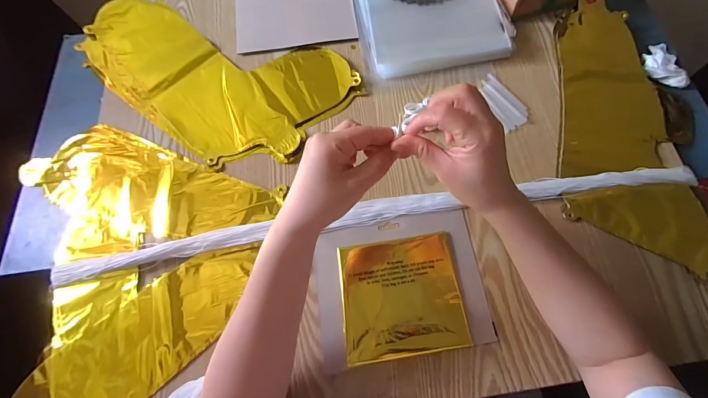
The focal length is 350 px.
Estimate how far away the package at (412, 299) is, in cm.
40.8
